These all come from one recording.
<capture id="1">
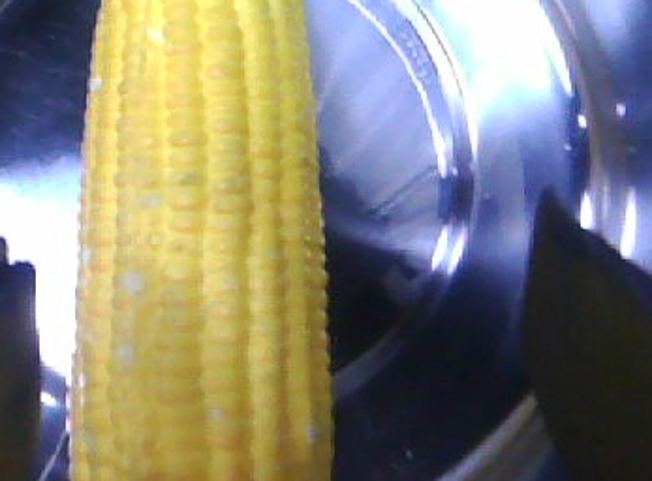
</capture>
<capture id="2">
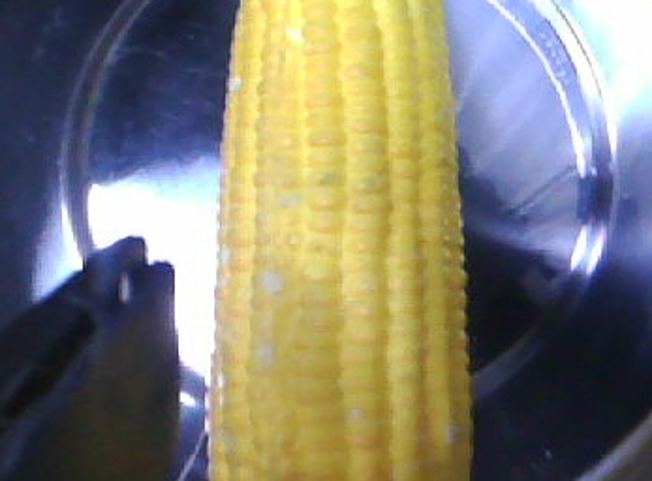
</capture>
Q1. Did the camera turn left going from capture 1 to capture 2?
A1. Yes.

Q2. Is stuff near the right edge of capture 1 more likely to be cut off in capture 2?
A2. Yes.

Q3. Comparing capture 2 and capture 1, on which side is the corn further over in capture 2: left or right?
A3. Right.

